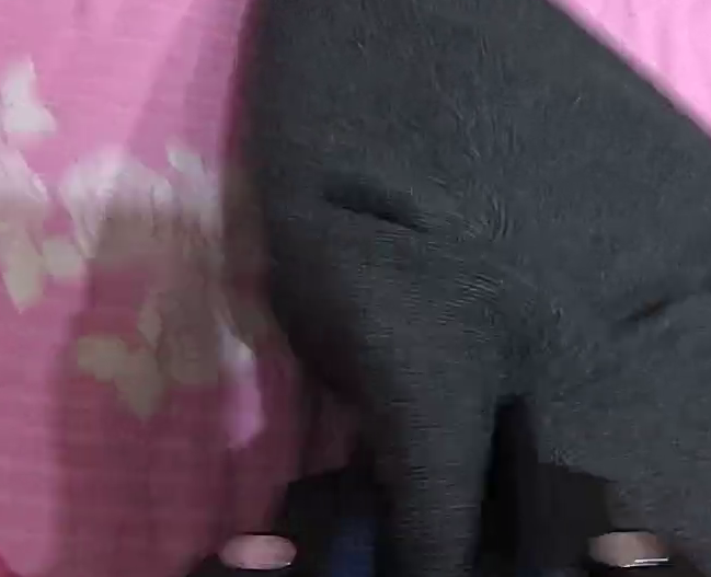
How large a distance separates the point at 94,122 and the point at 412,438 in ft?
0.33

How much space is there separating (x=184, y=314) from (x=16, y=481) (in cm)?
5.0

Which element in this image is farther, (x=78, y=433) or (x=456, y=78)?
(x=456, y=78)

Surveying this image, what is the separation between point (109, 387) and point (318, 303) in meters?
0.04

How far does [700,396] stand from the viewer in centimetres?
17.9

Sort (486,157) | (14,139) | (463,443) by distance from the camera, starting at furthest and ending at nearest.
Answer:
(486,157), (14,139), (463,443)

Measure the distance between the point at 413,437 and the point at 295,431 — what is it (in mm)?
38

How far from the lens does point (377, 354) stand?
119mm

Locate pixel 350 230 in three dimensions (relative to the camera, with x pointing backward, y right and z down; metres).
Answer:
(-0.137, -0.001, -0.012)

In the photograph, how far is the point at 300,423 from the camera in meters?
0.14

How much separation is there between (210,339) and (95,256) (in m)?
0.03

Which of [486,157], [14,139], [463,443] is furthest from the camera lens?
[486,157]

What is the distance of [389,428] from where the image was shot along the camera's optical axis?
0.364 ft

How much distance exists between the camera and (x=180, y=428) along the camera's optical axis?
0.13 metres

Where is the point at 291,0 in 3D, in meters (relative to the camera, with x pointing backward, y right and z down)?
(-0.167, -0.018, -0.075)

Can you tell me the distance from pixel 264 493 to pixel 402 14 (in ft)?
0.42

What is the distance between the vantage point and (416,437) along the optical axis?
10.9 centimetres

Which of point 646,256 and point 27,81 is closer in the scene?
point 27,81

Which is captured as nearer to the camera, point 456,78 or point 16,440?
point 16,440

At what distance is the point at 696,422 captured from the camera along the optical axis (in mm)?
175

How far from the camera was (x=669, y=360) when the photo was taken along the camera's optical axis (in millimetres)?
178

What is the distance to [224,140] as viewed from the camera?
0.16 m

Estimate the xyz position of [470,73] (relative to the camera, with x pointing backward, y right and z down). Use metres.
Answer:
(-0.176, 0.030, -0.058)
